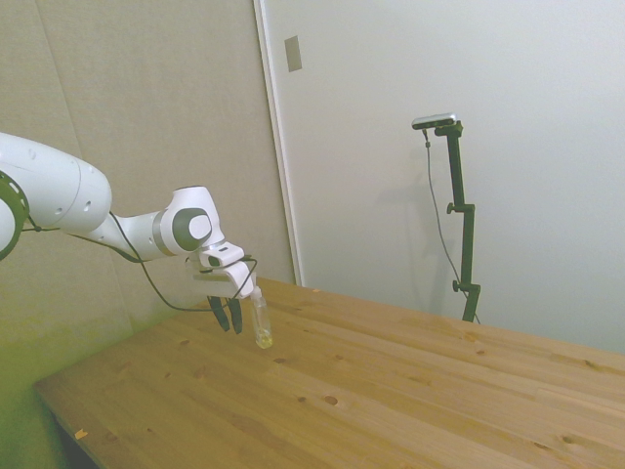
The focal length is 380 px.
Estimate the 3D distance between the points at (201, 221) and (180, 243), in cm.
6.7
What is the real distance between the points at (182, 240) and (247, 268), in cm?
16.1
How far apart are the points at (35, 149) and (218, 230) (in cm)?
40.4
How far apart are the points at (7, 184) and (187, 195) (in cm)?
38.8
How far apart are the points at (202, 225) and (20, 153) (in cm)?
34.5
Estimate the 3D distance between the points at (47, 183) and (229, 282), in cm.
41.5
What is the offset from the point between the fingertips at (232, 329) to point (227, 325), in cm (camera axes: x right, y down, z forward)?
-1.8, -0.5, 1.6
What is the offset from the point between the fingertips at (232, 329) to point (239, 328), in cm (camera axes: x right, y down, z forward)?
2.1, -0.9, -2.5
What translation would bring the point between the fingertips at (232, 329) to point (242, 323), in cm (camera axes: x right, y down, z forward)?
2.7, -1.9, -2.0
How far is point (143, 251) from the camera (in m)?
0.759
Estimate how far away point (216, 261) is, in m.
0.811
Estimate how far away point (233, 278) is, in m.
0.810
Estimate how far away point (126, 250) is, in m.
0.758
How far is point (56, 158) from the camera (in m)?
0.504
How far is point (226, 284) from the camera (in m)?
0.842
